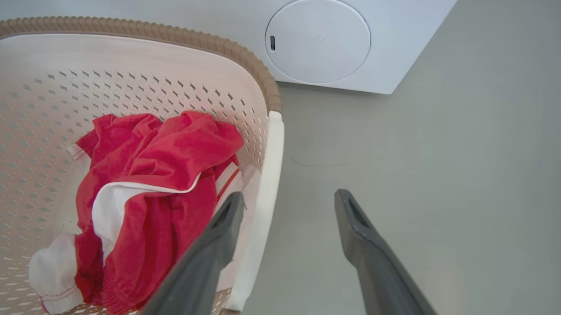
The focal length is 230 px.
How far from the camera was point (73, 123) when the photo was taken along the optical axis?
0.258 m

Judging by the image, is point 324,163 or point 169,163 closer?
point 169,163

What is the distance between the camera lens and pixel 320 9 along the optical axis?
0.210 metres

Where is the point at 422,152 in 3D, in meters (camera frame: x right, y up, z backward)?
(0.185, 0.006, -0.290)

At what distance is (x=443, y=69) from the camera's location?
1.109 ft

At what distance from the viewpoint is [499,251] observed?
233 millimetres

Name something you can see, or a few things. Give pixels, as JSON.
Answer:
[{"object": "round door", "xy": [317, 39]}]

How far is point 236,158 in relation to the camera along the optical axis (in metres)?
0.236

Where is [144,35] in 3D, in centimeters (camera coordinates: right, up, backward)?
(-10.5, 9.5, -18.2)

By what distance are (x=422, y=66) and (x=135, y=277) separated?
43.4cm

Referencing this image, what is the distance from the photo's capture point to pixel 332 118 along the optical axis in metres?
0.316

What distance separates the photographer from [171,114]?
0.833 ft

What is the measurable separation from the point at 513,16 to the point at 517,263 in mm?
416

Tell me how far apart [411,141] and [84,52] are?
1.206 ft

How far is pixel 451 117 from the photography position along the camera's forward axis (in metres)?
0.308

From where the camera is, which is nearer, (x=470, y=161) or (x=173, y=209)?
(x=173, y=209)

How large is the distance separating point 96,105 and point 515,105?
0.550 meters

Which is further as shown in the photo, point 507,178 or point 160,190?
point 507,178
